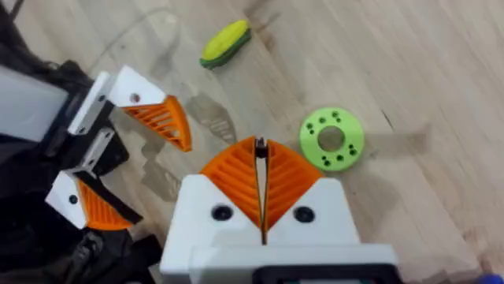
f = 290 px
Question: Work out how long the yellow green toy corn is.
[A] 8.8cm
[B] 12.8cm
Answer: A

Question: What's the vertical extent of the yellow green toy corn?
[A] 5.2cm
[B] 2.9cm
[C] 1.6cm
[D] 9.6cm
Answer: B

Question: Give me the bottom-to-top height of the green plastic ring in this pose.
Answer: 2.0cm

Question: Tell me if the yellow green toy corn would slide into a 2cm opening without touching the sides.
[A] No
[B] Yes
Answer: A

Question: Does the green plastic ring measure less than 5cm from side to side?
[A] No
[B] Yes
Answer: A

